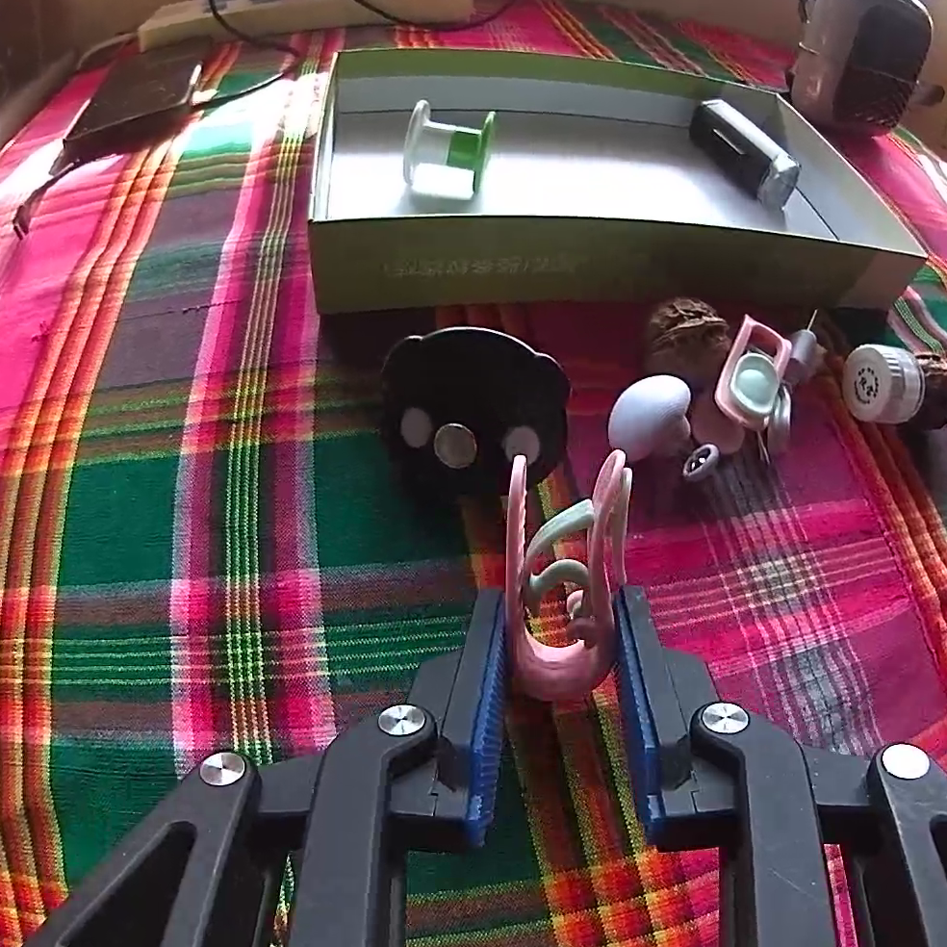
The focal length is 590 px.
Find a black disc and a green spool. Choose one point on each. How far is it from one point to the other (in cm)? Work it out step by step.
Black disc: at (472, 405), depth ≈ 13.8 cm
Green spool: at (448, 147), depth ≈ 19.5 cm
Gap in the image plane ≈ 10.3 cm
Depth gap = 19.5 − 13.8 = 5.7 cm
Total distance = √(gap in the image plane² + depth gap²) = √(10.3² + 5.7²) = 11.8 cm
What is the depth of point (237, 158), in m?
0.21
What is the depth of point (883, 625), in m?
0.15
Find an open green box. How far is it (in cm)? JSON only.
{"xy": [607, 262], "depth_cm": 18.1}
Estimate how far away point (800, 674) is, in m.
0.14
